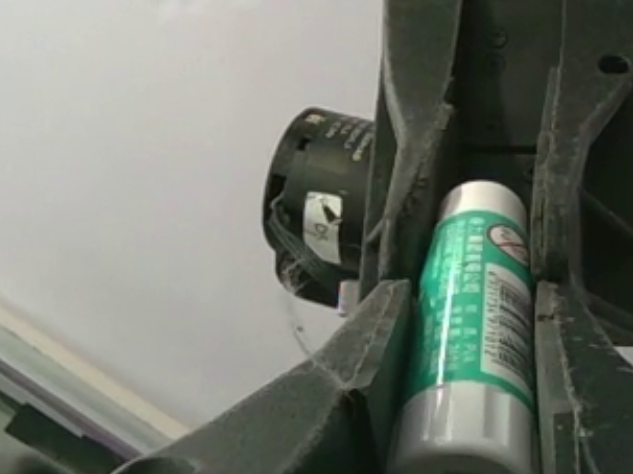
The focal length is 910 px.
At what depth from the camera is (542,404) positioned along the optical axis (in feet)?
0.371

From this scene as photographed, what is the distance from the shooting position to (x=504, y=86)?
23.6cm

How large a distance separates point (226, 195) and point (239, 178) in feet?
0.069

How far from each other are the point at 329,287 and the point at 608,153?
0.153 meters

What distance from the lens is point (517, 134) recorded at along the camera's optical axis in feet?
0.756

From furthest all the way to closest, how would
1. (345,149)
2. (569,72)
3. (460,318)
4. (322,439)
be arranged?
(345,149) → (569,72) → (460,318) → (322,439)

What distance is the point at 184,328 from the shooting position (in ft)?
2.840

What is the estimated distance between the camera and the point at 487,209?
15.4 cm

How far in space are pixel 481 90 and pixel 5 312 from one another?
2.555 feet

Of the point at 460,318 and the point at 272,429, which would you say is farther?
the point at 460,318

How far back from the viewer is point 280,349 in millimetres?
834

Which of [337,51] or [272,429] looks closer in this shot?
[272,429]

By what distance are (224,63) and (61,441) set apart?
0.496 metres

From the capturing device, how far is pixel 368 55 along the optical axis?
681 millimetres

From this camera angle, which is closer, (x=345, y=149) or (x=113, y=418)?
(x=345, y=149)

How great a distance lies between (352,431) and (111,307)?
816 mm

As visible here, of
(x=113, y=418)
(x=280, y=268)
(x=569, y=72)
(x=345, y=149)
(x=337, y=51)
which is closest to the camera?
(x=569, y=72)

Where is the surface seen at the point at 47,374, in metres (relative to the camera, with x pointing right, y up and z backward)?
(-0.239, -0.125, -0.913)

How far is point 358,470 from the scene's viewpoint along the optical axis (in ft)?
0.324

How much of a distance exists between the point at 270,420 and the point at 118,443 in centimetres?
84.4

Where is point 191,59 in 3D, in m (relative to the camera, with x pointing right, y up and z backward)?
(-0.094, 0.140, -0.744)

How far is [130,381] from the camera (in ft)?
3.017

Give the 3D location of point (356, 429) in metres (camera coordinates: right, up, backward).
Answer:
(0.005, -0.020, -0.097)
